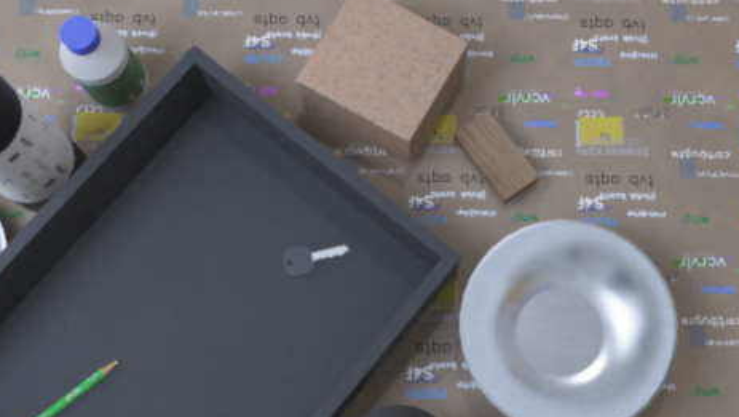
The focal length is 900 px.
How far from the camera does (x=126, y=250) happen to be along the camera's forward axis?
2.753 ft

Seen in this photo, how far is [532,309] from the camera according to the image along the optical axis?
0.808m

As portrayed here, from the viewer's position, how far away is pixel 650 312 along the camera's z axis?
0.778m

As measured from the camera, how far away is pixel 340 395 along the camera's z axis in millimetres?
726

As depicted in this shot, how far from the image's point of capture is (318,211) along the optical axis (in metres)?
0.841

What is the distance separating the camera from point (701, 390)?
0.786 metres

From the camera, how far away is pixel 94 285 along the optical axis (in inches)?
32.75

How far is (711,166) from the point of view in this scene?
0.838 meters
